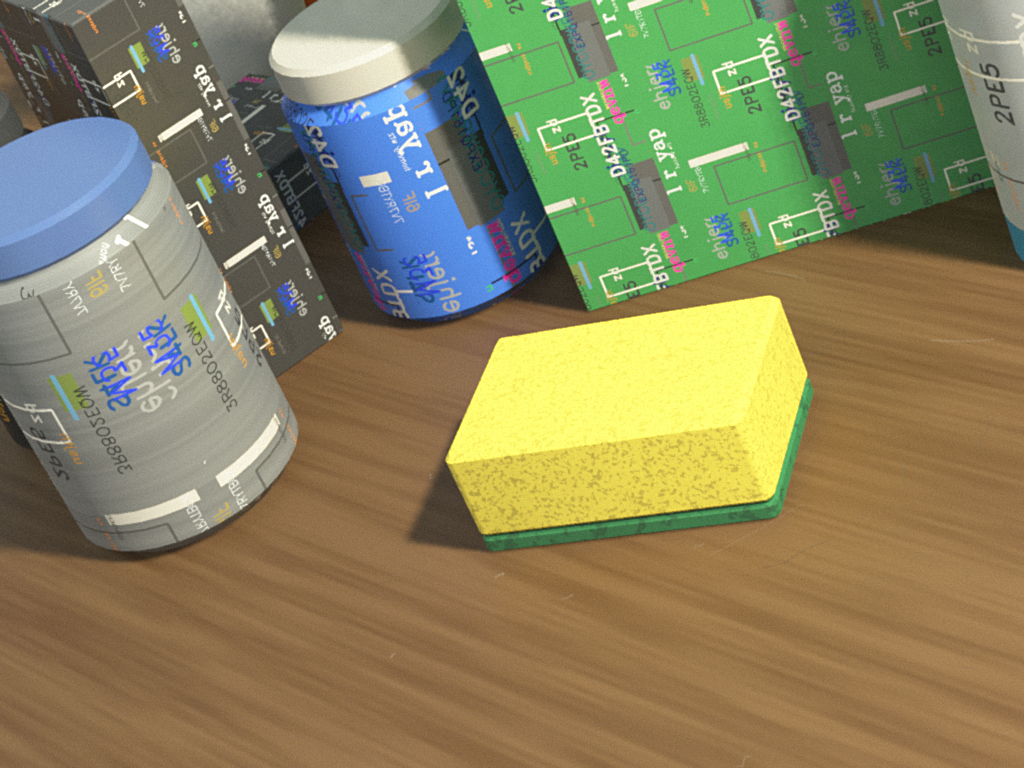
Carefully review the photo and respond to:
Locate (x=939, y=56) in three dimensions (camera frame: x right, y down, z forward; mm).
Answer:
(139, -107, 798)

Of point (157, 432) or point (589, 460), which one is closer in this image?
point (589, 460)

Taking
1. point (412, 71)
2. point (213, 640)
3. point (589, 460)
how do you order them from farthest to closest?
point (412, 71)
point (213, 640)
point (589, 460)

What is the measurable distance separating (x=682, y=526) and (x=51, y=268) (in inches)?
8.43

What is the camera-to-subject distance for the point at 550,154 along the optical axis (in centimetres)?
82.1

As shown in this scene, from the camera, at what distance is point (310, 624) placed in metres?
0.766

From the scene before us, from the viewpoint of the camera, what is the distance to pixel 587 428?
0.726m

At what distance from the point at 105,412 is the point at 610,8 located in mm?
209

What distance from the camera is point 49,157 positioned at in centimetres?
80.2

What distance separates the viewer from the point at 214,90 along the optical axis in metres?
0.853

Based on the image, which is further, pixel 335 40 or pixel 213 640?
pixel 335 40

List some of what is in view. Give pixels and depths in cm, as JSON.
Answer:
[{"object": "jar", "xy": [128, 344], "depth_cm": 78.4}]

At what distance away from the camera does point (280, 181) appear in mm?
980

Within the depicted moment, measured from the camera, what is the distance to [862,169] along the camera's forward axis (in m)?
0.822

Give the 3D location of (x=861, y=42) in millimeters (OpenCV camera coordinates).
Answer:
(113, -111, 796)

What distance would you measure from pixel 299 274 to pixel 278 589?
14.8 cm

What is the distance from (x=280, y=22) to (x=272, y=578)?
35.6 cm

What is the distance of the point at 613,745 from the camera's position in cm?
66.8
